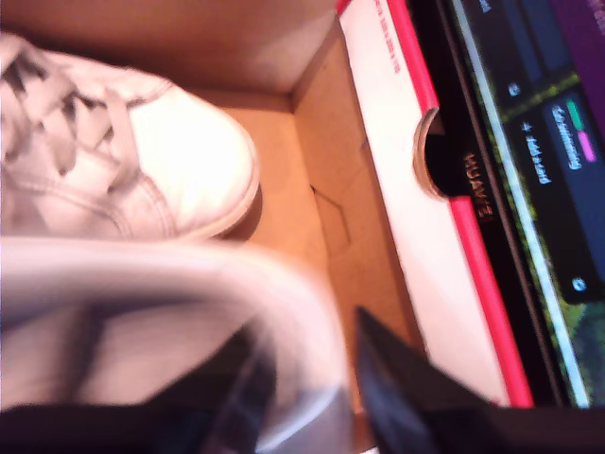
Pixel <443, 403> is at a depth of 8cm.
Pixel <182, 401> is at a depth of 8cm.
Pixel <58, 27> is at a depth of 19cm.
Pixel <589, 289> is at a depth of 15cm.
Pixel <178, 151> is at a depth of 20cm.
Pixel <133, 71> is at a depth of 21cm.
